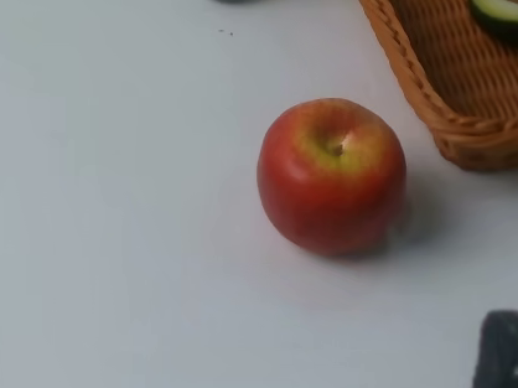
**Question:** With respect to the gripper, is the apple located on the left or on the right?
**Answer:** right

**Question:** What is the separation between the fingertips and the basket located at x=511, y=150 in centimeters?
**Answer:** 34.2

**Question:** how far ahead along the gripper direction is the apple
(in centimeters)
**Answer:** 25.3

